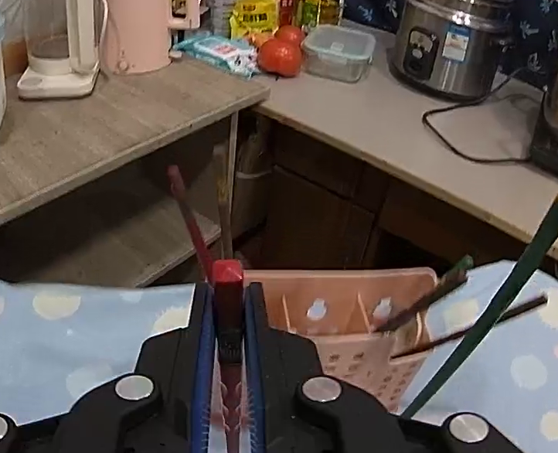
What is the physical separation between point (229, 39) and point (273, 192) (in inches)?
14.56

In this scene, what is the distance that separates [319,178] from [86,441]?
967mm

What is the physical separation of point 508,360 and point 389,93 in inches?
25.16

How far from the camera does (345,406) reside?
78 millimetres

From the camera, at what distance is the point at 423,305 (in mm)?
307

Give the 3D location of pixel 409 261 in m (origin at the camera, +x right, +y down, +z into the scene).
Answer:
(0.308, 0.086, 1.089)

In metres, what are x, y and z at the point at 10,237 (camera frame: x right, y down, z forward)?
(-0.579, 0.037, 0.918)

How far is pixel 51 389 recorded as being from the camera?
1.307ft

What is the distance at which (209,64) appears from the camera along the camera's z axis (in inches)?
35.36

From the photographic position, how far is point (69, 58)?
0.726 m

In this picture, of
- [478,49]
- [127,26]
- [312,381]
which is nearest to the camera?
[312,381]

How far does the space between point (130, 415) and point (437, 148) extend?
0.804 m

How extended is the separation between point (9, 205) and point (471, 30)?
2.857ft

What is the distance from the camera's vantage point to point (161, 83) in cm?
81.5

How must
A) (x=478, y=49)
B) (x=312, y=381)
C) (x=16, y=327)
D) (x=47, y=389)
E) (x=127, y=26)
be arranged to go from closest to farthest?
(x=312, y=381) → (x=47, y=389) → (x=16, y=327) → (x=127, y=26) → (x=478, y=49)

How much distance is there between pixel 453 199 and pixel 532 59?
0.661 meters

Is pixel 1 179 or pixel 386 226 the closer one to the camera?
pixel 1 179

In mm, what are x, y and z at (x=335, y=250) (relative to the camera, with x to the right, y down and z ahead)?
(131, 57, 1095)

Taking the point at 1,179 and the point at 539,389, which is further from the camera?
the point at 1,179

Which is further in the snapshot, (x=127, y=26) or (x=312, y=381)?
(x=127, y=26)

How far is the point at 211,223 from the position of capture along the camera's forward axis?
3.525 ft

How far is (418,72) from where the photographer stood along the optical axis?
93.9 centimetres

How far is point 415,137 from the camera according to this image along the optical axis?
0.823 m
